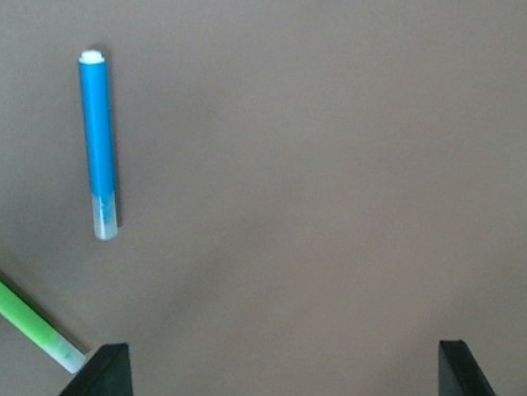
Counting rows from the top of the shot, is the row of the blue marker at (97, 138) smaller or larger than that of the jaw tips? smaller
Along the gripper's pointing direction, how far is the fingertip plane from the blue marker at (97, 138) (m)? 0.186 m
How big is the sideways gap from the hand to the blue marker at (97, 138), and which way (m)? 0.132 m left
